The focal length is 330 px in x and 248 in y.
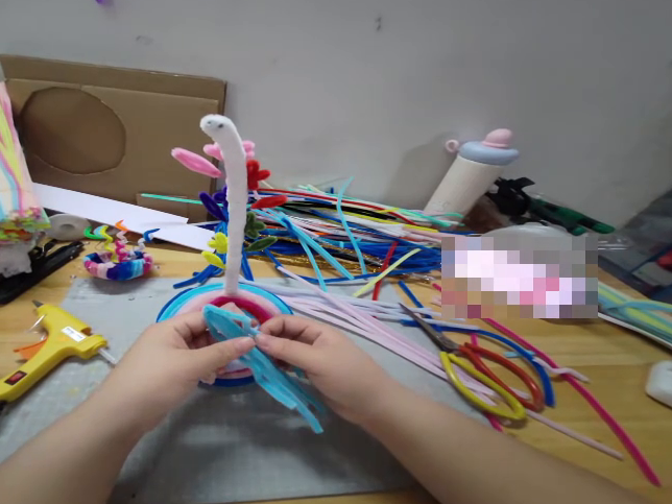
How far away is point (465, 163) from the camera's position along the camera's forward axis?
622 mm

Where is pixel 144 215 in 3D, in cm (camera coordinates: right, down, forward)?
(-31.7, -8.0, 48.8)

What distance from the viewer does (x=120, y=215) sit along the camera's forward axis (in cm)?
46.6

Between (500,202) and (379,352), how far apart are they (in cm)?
44.8

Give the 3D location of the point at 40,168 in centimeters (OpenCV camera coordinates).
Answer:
(-46.5, -17.6, 41.7)

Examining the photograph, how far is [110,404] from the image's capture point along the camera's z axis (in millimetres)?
176

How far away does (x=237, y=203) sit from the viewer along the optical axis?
0.279 m

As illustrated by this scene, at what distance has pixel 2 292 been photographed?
312 millimetres

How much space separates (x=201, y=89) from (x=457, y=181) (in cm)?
45.9

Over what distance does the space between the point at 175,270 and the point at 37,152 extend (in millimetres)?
331

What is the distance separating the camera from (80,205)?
1.450 ft

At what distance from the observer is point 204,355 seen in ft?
0.732

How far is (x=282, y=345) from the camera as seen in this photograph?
0.259 m

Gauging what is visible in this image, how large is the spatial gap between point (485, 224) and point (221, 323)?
58.6 centimetres

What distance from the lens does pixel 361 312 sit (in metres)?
0.443

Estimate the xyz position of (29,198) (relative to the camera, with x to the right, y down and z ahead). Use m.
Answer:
(-0.350, -0.081, 0.301)
